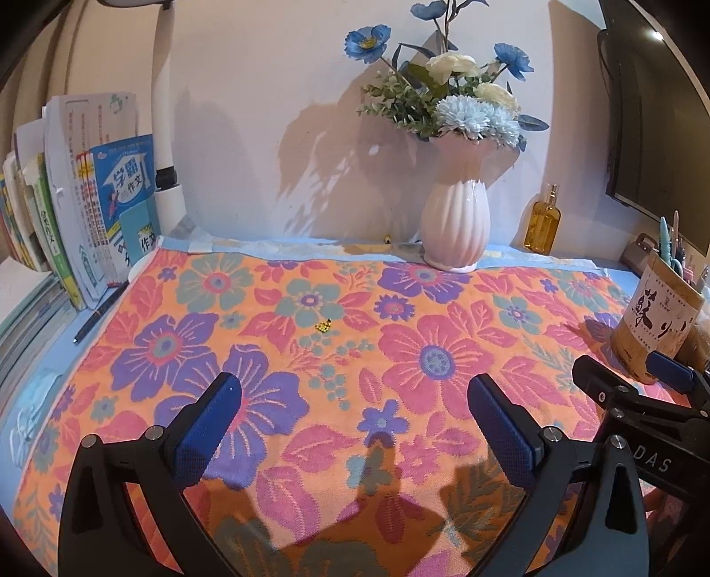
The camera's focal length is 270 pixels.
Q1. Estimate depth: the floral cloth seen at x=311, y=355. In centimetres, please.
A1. In camera coordinates, the floral cloth seen at x=311, y=355 has a depth of 20.8 cm.

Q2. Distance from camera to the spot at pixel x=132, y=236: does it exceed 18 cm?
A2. yes

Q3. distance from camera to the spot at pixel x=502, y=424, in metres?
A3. Measured from the camera, the spot at pixel x=502, y=424 is 0.074 m away.

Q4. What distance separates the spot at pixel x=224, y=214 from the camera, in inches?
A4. Looking through the camera, the spot at pixel x=224, y=214 is about 15.6 in away.

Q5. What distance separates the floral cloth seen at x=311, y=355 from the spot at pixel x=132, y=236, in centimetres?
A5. The distance from the floral cloth seen at x=311, y=355 to the spot at pixel x=132, y=236 is 35.3 cm.

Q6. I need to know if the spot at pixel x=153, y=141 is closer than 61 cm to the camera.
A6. yes

